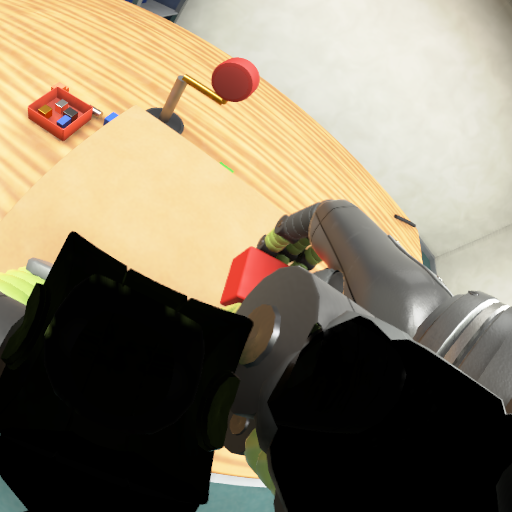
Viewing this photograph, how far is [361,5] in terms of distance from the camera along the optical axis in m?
1.62

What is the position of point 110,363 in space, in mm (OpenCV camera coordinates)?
(-14, 10, 20)

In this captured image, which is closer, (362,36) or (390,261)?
(390,261)

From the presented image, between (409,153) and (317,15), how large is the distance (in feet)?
6.87

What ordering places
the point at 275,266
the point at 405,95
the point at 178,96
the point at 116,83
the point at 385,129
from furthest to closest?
the point at 385,129
the point at 405,95
the point at 116,83
the point at 178,96
the point at 275,266

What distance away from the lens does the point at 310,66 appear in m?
2.40

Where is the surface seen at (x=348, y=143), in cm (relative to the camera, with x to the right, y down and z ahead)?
(123.5, -150.2, 309.2)

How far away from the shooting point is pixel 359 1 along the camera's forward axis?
1586 mm

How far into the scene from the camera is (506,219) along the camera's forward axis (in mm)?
2881

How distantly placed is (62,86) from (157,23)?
0.83 metres

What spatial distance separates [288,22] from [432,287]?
10.621 ft

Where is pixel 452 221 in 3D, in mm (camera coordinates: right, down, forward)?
(3255, -571, 3416)

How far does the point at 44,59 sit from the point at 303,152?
1134 millimetres

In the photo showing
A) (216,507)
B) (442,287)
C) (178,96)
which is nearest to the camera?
(442,287)

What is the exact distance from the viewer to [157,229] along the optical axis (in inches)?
12.04

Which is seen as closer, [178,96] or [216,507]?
[178,96]

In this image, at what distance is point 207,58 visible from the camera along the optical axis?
975 mm

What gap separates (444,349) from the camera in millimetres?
50

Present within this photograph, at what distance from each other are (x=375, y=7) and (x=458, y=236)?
379.2 cm

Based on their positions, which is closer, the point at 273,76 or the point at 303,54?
the point at 303,54

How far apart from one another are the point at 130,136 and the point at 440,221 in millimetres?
4565

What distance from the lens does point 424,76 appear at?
2.00m

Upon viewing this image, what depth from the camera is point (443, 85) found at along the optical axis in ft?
6.47
